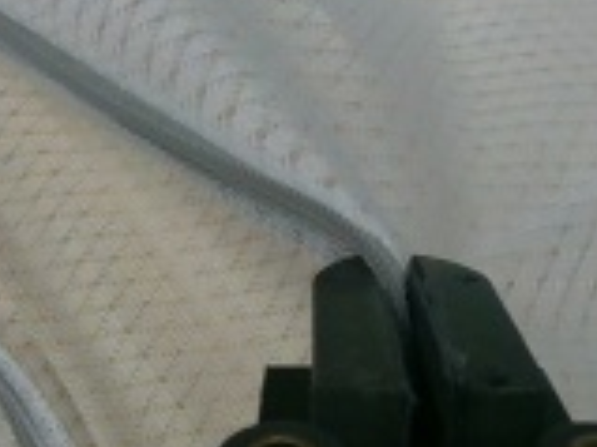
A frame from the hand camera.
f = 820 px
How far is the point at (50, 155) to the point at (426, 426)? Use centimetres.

13.1 centimeters.

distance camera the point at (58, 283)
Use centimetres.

18.1 centimeters.

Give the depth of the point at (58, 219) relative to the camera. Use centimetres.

18.7 centimeters.

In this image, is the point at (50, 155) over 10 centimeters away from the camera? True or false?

True.

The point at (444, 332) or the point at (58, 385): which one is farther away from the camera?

The point at (58, 385).

